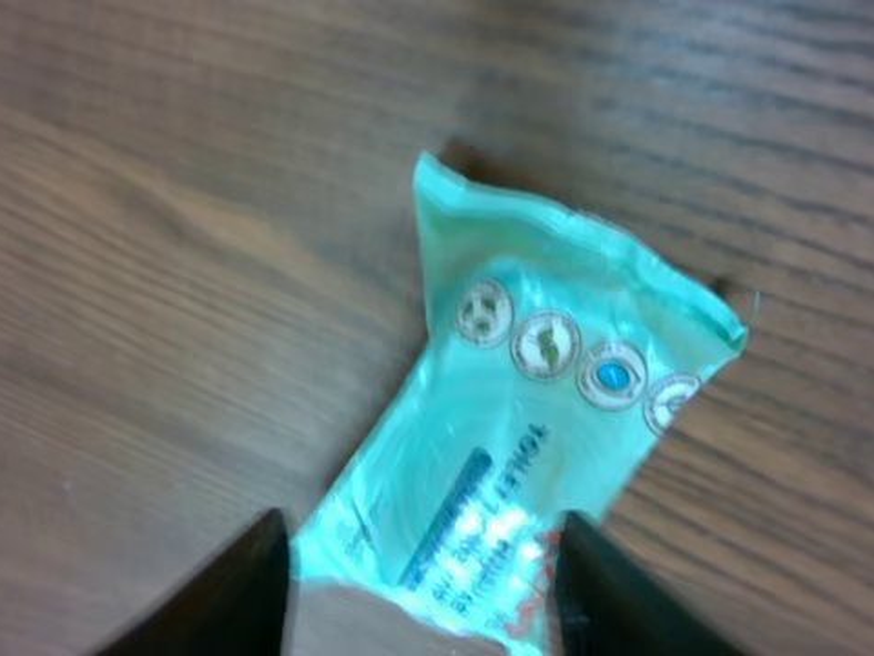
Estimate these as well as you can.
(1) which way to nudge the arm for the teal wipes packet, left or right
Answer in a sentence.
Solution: The teal wipes packet is positioned to the gripper's right.
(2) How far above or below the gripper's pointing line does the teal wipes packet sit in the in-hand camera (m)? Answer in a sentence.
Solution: In the tool frame, the teal wipes packet's up/down displacement from the approach line is 0.024 m up.
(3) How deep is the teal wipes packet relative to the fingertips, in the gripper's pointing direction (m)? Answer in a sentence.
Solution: Moving straight along its axis, the tool tip reaches the level of the teal wipes packet after 0.026 m.
